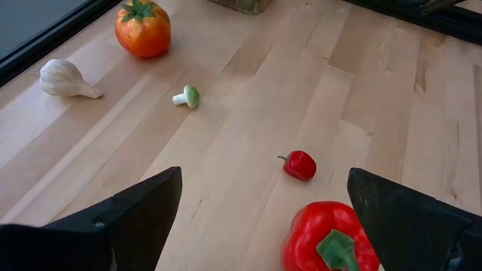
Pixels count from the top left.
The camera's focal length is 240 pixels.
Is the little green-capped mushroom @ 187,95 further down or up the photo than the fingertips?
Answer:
The little green-capped mushroom @ 187,95 is further up in the photo.
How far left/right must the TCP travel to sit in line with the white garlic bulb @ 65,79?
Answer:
My estimate is 9.0 inches left.
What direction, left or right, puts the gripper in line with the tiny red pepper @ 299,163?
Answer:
Should be right.
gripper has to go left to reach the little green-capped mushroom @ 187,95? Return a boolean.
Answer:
true
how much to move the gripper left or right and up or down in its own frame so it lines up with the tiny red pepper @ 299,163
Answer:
You'd move 2.1 inches right and 2.6 inches down.
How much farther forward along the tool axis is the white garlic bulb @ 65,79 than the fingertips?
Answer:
About 8.1 inches along the axis.
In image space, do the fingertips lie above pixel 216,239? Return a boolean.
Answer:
True.
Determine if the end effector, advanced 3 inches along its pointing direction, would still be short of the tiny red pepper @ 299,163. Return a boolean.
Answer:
true
